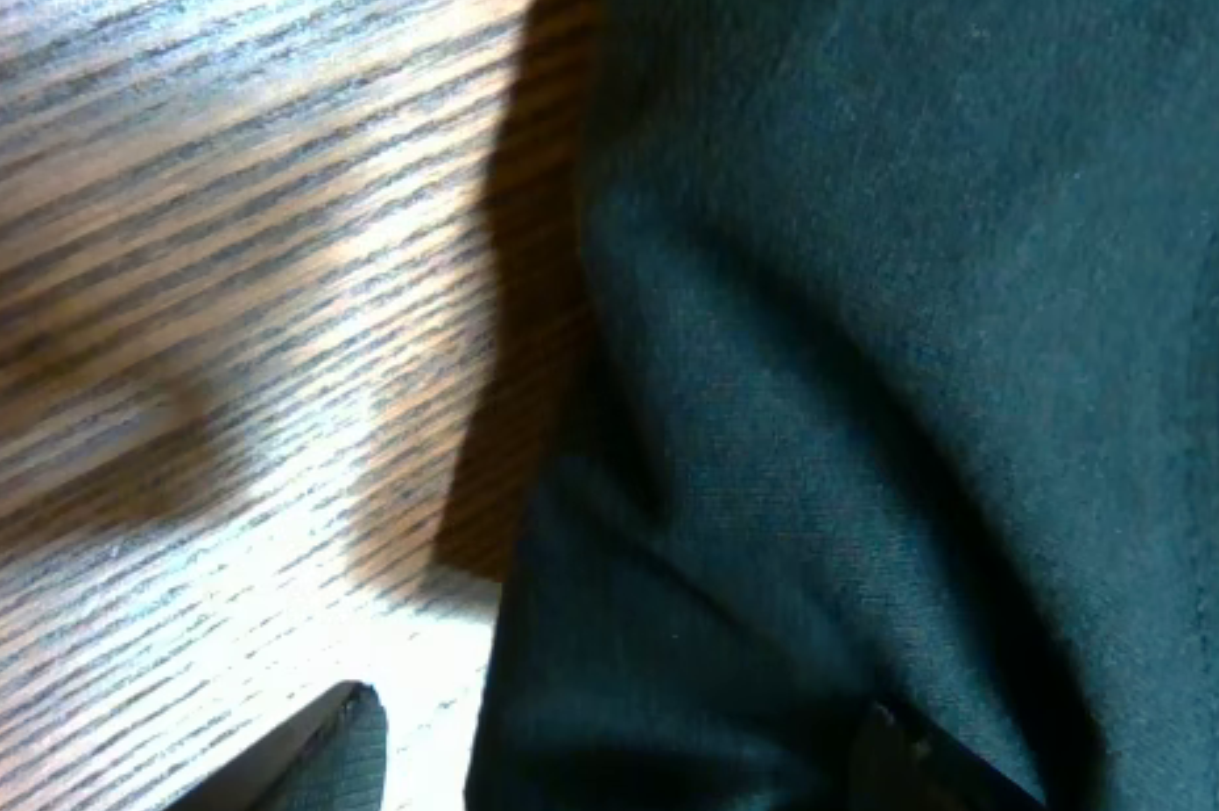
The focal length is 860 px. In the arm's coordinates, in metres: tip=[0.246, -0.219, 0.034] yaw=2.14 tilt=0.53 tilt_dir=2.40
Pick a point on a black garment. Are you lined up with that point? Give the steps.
Black garment: pixel (1028, 308)
Going straight down, the gripper lands at: (554, 654)
Error right in the image ≈ 0.052 m
Error up in the image ≈ 0.045 m
Image right, in the arm's axes = (cos(yaw), sin(yaw)) = (cos(2.14), sin(2.14)) = (-0.539, 0.842)
Image up, in the arm's axes = (-sin(yaw), cos(yaw)) = (-0.842, -0.539)
Move = error right × image right + error up × image up = 0.052 × (-0.539, 0.842) + 0.045 × (-0.842, -0.539) = (-0.066, 0.020) m
Target = tip + move = (0.246, -0.219) + (-0.066, 0.020) = (0.180, -0.199) m
Length of the move = √((-0.066)² + 0.020²) = 0.069 m
Lined up (within 0.02 m)? 0.069 ≥ 0.02, so no
